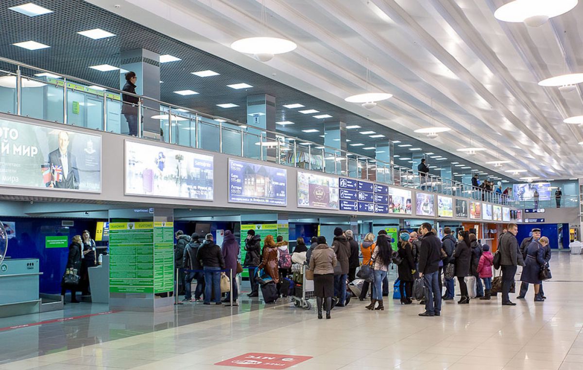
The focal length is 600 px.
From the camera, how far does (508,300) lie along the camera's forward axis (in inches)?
499

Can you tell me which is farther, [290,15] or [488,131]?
[488,131]

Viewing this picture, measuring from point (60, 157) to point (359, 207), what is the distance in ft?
40.5

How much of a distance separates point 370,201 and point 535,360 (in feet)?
46.8

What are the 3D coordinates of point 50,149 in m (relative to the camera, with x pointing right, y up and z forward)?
(-3.66, 0.54, 9.10)

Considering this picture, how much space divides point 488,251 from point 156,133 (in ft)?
25.9

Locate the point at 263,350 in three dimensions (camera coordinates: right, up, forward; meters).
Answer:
(-0.37, -2.15, 7.81)

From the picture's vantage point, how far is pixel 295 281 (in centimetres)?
1258

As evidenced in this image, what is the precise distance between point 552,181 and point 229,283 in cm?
4860

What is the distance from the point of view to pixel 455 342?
814cm

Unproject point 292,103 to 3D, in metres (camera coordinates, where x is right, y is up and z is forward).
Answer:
(0.02, 2.63, 19.39)

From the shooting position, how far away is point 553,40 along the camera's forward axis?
1395cm

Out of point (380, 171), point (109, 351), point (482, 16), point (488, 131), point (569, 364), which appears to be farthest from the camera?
point (488, 131)

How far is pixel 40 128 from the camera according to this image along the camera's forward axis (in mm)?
8914

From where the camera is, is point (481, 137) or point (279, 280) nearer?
point (279, 280)

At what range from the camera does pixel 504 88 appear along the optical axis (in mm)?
18641

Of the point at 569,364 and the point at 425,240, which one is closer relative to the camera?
the point at 569,364

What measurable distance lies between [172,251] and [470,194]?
2481cm

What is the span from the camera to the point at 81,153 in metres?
9.63

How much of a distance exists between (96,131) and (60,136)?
74cm

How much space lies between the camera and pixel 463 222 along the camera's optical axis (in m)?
34.2

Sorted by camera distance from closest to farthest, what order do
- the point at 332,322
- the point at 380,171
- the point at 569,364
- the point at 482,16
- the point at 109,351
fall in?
the point at 569,364
the point at 109,351
the point at 332,322
the point at 482,16
the point at 380,171

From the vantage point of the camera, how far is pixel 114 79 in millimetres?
16672
